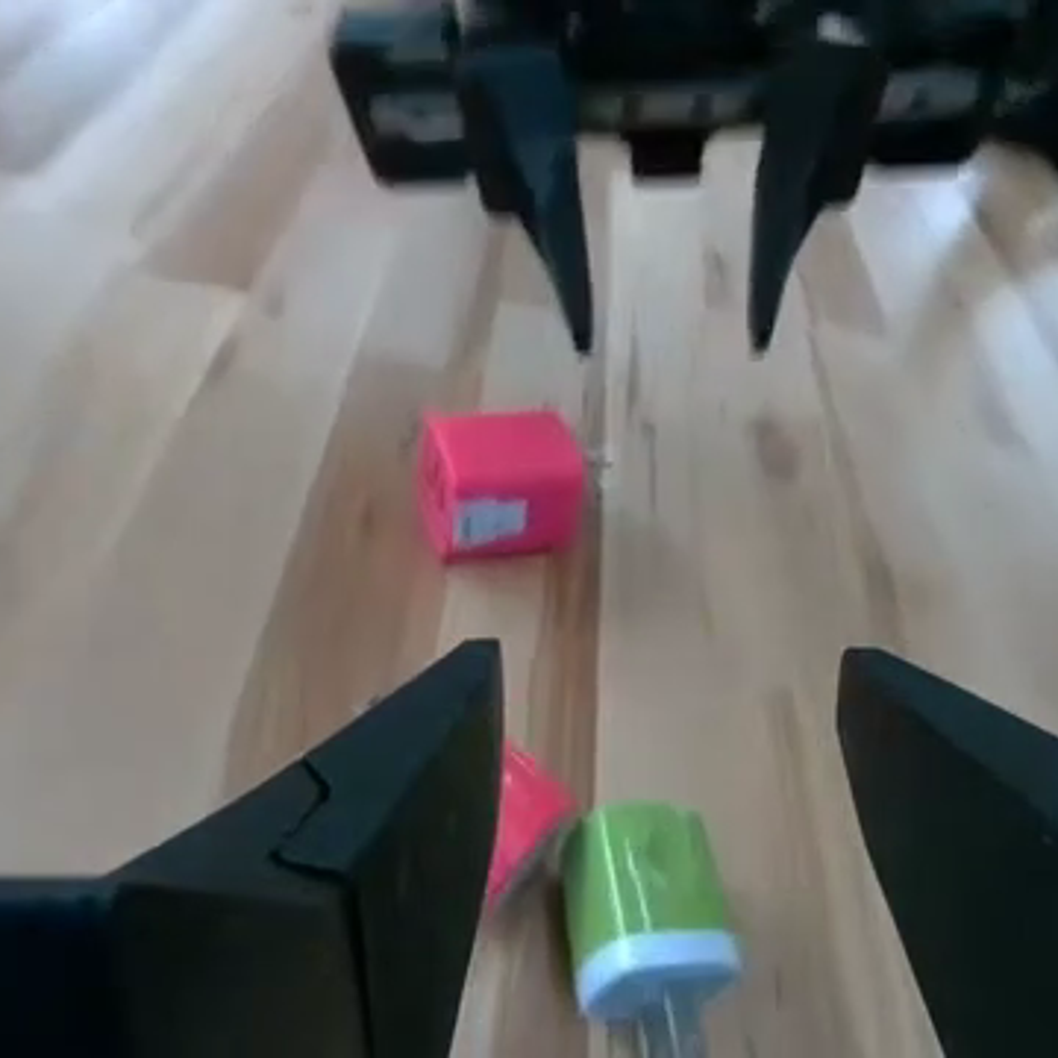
<question>What would you say the width of the pink block located at (501, 459) is? Answer in centimetres.</question>
<answer>5.2 cm.</answer>
<question>Give me the depth of the pink block located at (501, 459). Answer in centimetres.</question>
<answer>27.4 cm.</answer>
